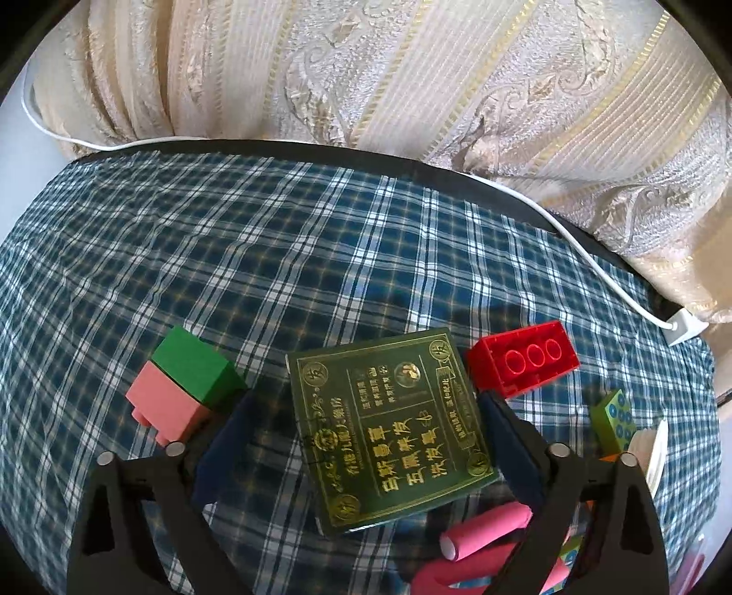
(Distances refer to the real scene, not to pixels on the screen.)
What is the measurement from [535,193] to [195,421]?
0.319 metres

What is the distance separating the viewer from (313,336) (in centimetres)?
13.5

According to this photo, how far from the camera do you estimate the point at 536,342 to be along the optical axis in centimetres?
13.0

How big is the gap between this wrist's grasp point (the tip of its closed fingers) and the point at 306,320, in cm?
4.3

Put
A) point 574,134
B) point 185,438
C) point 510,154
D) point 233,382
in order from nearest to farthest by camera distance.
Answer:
point 185,438 → point 233,382 → point 574,134 → point 510,154

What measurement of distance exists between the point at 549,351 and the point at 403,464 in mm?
103

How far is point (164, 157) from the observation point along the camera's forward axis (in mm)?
213

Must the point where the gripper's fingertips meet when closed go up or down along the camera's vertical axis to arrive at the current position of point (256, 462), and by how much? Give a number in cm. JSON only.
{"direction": "down", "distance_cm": 2.9}

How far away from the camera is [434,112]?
19.1 cm

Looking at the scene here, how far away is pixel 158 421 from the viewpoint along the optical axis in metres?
0.074

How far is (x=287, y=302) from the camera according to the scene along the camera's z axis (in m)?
0.143

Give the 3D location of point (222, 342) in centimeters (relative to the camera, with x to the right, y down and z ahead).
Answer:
(-7.1, 1.6, 12.5)

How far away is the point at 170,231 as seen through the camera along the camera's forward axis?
0.159 m

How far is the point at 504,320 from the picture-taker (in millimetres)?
158

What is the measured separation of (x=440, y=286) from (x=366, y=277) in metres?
0.044

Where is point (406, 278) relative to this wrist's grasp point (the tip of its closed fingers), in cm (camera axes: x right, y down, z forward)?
(2.3, -5.3, 3.1)

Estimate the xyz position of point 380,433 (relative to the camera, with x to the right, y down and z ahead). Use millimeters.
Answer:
(4, 40, 85)

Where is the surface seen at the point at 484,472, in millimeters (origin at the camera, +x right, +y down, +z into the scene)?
(41, 57, 80)

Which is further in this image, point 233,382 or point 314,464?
point 233,382

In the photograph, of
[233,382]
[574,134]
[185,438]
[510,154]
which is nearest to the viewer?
[185,438]

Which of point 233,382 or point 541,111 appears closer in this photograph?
point 233,382

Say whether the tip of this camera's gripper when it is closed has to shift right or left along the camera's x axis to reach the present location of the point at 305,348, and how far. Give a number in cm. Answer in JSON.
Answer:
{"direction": "left", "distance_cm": 2.9}

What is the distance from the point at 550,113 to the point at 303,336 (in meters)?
0.254

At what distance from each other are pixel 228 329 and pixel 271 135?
0.225 meters

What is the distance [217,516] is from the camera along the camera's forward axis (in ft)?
0.267

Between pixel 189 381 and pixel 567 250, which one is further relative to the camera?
pixel 567 250

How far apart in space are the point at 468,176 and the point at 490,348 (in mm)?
195
